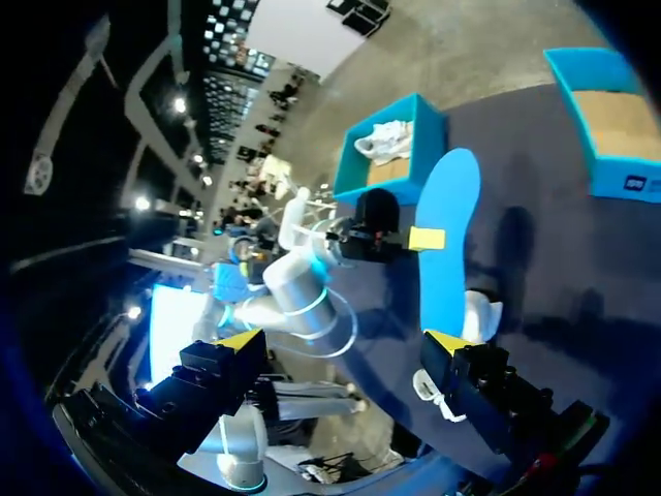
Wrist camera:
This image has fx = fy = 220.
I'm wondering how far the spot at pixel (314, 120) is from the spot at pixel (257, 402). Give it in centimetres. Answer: About 527 cm, straight-line.
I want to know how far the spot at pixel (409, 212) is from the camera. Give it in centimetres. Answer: I'd estimate 63 cm.
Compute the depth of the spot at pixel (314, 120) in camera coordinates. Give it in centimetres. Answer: That's 438 cm.
